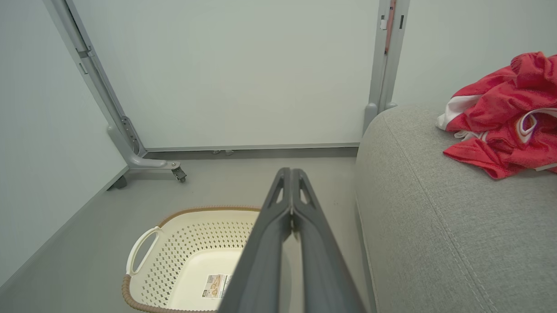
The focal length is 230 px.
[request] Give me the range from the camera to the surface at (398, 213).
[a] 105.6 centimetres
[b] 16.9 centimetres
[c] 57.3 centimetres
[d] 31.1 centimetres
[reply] [d] 31.1 centimetres
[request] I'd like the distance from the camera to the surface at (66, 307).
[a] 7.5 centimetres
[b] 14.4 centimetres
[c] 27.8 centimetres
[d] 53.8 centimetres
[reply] [d] 53.8 centimetres
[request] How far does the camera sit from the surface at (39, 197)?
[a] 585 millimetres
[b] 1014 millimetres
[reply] [a] 585 millimetres
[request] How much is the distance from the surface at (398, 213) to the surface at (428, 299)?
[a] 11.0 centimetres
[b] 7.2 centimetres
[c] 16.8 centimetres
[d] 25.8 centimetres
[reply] [a] 11.0 centimetres
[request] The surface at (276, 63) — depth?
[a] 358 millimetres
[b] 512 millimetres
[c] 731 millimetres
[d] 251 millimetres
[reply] [c] 731 millimetres
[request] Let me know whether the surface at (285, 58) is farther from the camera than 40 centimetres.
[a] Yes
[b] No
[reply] [a] Yes
